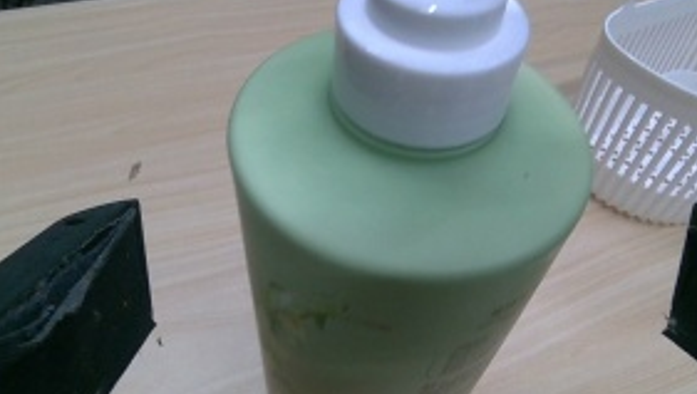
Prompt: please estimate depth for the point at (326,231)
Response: 3.7 inches

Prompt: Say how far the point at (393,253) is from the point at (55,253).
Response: 2.0 inches

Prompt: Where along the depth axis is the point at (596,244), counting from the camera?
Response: 12.9 inches

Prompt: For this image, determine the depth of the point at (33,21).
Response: 17.7 inches

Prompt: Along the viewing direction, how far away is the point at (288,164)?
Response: 4.0 inches

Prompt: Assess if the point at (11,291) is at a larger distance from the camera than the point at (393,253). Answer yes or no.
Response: no

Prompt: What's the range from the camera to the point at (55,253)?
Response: 2.9 inches

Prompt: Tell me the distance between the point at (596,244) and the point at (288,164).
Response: 11.0 inches

